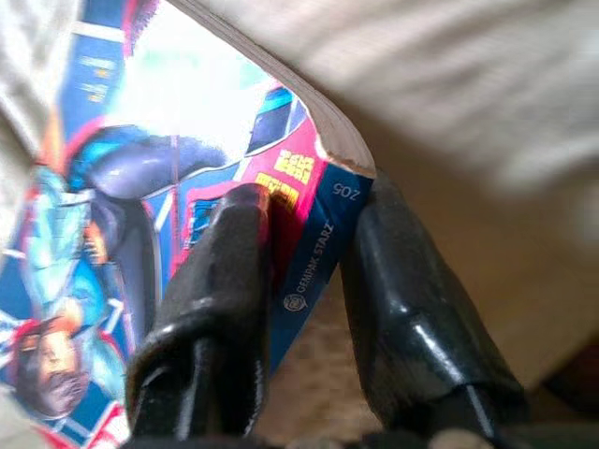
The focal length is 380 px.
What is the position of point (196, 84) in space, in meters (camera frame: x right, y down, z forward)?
(-0.032, -0.044, 0.122)

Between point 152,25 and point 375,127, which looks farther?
point 152,25

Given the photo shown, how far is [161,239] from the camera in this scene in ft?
0.451

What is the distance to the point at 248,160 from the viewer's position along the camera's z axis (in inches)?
4.30

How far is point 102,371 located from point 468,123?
173 millimetres

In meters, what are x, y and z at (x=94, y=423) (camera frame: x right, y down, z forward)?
(-0.088, 0.090, 0.165)

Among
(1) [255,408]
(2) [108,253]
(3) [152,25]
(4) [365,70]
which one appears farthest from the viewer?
(2) [108,253]

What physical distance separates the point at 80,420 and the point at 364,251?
17.1cm

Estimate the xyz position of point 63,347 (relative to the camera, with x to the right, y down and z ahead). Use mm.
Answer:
(-110, 60, 177)

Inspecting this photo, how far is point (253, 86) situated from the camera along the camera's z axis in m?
0.112

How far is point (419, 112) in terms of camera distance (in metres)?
0.107

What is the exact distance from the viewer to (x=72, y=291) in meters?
0.168

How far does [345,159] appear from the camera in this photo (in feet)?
0.265

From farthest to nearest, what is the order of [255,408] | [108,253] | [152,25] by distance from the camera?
1. [108,253]
2. [152,25]
3. [255,408]

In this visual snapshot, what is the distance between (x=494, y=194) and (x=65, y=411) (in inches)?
7.91

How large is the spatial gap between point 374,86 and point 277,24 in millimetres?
36

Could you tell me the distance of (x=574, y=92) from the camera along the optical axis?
9.4cm

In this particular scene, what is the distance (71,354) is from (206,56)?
0.483 ft

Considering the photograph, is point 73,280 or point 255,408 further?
point 73,280

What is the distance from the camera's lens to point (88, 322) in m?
0.164

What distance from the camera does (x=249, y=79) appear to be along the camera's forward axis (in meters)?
0.113

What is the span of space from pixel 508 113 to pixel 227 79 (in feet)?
0.270

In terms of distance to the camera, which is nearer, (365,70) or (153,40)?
(365,70)
